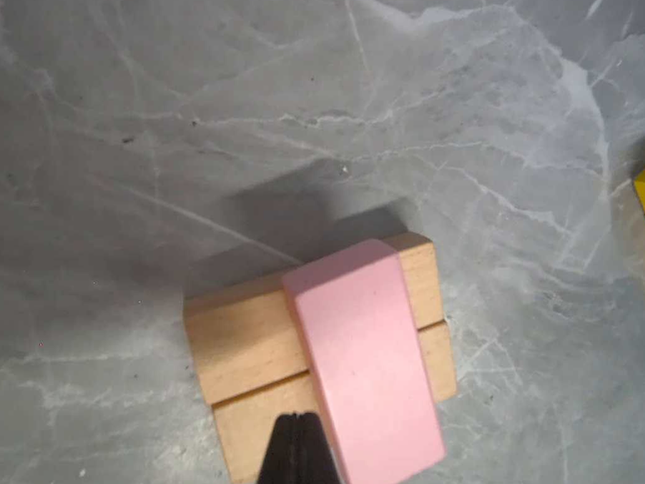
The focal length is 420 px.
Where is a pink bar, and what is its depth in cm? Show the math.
Pixel: (348, 295)
Edges: (336, 253), (402, 480)
Size in pixels = √((402 - 336)² + (480 - 253)²) = 236 px
Actual size ≈ 6.2 cm
Distance from the camera = focal length × actual size / size in pixels = 420 × 6.2 / 236 = 11.0 cm
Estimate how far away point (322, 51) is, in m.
0.12
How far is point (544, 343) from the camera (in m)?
0.16
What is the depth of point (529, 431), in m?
0.17
